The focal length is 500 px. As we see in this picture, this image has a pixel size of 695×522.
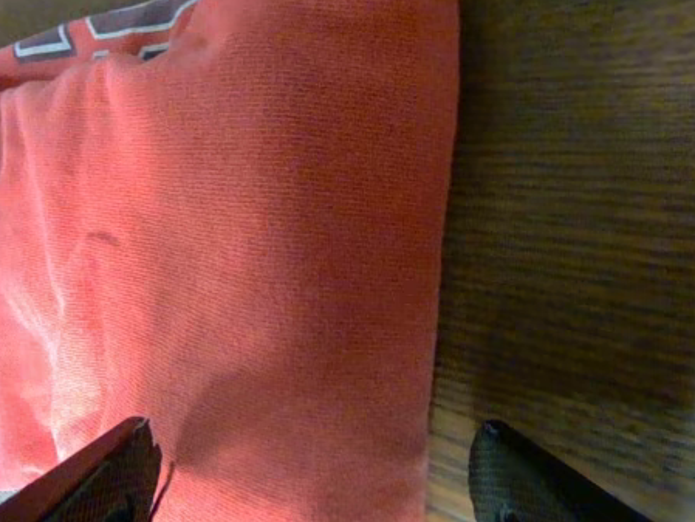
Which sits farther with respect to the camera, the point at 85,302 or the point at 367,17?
the point at 85,302

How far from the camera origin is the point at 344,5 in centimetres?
9.3

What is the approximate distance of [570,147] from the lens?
0.098 metres

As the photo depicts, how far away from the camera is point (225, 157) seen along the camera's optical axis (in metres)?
0.100

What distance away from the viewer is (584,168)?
0.319ft

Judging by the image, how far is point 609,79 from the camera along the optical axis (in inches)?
3.71

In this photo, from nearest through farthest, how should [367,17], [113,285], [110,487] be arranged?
[110,487] → [367,17] → [113,285]

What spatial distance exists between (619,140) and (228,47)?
0.076 m

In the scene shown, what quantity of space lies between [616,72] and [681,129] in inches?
0.59

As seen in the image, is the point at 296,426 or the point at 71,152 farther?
the point at 71,152

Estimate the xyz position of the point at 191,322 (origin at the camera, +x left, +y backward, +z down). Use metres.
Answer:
(0.034, -0.108, 0.014)

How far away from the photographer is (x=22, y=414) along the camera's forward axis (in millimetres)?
163

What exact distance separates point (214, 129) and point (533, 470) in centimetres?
8.3

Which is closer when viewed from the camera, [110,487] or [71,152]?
[110,487]

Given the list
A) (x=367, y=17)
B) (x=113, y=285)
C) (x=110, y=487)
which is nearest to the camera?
(x=110, y=487)

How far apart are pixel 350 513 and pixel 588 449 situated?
0.162 feet

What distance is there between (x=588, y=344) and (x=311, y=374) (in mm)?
54

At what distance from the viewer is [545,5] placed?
0.098 m

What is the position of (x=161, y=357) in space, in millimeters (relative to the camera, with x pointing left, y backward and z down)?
(43, -113, 22)

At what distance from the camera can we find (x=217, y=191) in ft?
0.336

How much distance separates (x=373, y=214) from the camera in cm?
10.0

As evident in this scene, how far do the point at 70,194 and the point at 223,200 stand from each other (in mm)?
57

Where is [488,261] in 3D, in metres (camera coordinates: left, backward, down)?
(-0.029, -0.107, 0.000)
